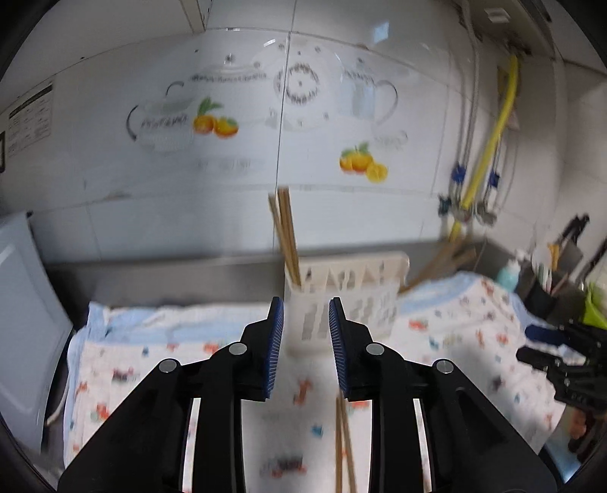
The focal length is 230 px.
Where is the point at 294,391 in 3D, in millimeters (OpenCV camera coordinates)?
(-15, 203, 281)

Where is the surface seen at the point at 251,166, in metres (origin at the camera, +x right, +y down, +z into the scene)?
(-0.079, -0.116, 0.322)

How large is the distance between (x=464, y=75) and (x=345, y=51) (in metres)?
0.310

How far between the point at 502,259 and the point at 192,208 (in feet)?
2.547

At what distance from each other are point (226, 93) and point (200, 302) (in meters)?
0.338

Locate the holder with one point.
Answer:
[345,298]

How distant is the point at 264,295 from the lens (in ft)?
1.316

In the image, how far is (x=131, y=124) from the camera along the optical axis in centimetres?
23.0

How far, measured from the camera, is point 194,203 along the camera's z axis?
0.321 meters

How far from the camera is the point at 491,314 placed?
42.7 cm

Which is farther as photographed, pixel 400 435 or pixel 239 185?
pixel 239 185

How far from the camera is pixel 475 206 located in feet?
1.573

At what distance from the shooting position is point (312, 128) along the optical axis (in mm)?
320

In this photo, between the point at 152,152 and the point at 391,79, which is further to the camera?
the point at 391,79

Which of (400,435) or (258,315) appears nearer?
(400,435)

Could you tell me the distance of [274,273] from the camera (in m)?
0.385

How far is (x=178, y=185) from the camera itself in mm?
300

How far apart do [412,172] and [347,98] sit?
0.634 feet
